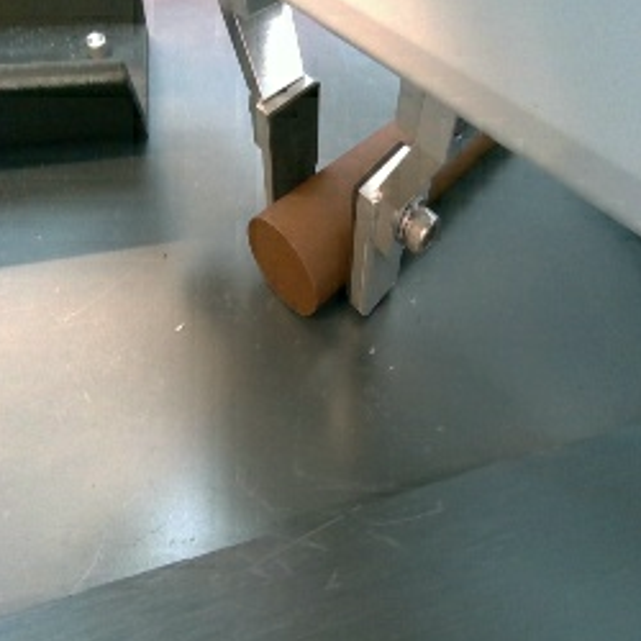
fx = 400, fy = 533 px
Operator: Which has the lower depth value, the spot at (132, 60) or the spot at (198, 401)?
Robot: the spot at (198, 401)
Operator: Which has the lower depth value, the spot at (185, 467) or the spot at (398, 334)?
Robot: the spot at (185, 467)
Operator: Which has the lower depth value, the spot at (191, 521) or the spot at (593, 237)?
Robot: the spot at (191, 521)
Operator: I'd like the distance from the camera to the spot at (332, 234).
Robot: 13.2 cm
